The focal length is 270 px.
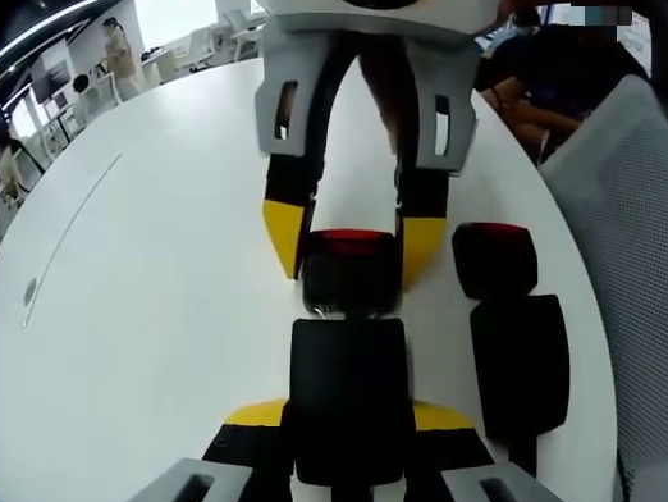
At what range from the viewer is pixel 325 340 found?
110mm

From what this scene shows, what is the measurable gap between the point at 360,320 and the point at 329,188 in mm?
131

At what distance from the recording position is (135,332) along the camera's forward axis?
0.15 m

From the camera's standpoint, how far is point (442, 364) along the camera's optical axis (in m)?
0.13

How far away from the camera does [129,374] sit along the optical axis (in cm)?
13.2

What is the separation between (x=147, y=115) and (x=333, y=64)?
50.5cm

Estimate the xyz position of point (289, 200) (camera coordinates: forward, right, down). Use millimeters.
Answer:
(134, -22, -26)

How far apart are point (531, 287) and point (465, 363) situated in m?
0.07

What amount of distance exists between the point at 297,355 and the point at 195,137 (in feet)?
1.02

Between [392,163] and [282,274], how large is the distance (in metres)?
0.14

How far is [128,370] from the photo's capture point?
0.437 feet

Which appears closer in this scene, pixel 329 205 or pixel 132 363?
pixel 132 363

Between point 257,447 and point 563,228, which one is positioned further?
point 563,228

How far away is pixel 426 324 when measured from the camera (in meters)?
0.15

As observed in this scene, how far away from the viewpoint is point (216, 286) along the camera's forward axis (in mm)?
169

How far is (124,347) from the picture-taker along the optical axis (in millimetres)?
143

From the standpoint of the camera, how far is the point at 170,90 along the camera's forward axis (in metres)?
0.49

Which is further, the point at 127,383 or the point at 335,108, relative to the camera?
the point at 335,108

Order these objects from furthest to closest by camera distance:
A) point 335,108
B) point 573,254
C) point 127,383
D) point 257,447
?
point 335,108, point 573,254, point 127,383, point 257,447

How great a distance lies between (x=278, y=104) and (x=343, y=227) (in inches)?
4.01

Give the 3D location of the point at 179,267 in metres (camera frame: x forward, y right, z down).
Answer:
(0.180, -0.115, 0.010)

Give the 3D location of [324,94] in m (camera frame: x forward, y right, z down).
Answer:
(0.115, -0.005, -0.075)

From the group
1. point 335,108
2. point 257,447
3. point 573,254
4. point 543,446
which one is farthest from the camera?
point 335,108
